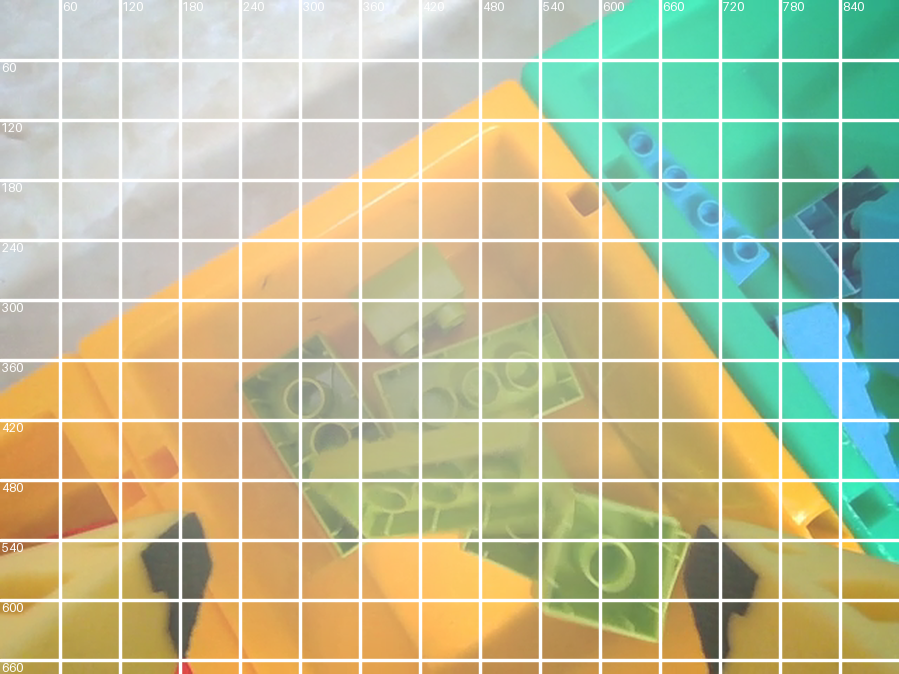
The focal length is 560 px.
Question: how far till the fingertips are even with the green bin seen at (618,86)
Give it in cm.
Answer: 9.3 centimetres

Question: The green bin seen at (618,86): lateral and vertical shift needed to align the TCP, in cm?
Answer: 4.6 centimetres right; 6.9 centimetres up

